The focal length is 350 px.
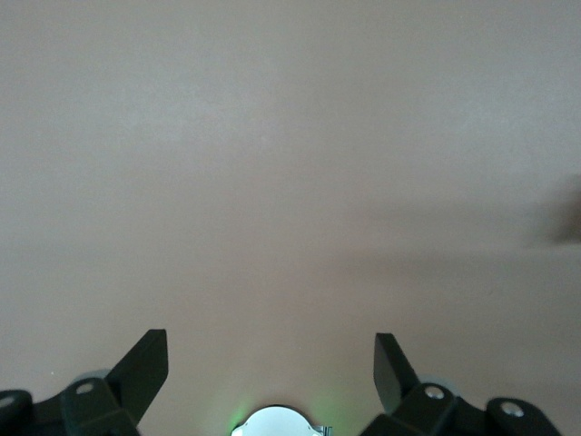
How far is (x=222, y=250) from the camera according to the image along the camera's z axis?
0.636 metres

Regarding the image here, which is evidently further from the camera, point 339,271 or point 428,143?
point 339,271

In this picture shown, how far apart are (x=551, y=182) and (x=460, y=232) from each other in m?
0.165

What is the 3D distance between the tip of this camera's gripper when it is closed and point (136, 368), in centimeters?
6.2

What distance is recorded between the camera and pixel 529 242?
59.5cm

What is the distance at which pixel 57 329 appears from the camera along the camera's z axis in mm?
690

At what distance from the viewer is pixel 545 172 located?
1.880 ft

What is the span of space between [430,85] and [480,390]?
0.552 meters

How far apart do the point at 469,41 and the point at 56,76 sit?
688mm

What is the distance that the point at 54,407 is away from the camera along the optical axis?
0.339ft

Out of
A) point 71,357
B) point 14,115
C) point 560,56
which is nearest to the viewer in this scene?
point 560,56

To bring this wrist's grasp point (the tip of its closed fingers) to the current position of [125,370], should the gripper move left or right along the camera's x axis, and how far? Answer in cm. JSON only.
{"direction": "left", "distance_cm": 4.6}

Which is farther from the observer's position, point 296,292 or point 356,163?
point 296,292

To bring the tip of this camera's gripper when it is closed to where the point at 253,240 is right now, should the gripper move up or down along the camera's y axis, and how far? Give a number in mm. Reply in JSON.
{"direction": "up", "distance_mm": 30}

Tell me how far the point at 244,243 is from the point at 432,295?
347mm

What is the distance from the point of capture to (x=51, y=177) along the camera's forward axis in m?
0.634

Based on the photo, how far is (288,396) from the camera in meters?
0.681

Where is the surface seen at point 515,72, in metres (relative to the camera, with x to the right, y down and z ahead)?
(0.350, -0.236, 0.550)

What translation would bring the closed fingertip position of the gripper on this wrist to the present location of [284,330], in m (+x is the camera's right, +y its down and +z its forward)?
(-0.006, 0.140, 0.491)

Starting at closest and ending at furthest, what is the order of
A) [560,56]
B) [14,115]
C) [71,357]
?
[560,56], [14,115], [71,357]

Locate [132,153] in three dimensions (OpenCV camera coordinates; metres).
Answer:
(-0.283, -0.121, 0.616)

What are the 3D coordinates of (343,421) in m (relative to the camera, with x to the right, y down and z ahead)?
(0.099, 0.390, 0.682)

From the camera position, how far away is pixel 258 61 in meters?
0.574

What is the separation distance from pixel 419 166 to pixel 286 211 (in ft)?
0.777

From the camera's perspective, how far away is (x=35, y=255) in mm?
665

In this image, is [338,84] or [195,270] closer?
[338,84]

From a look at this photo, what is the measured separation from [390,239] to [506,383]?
349 mm
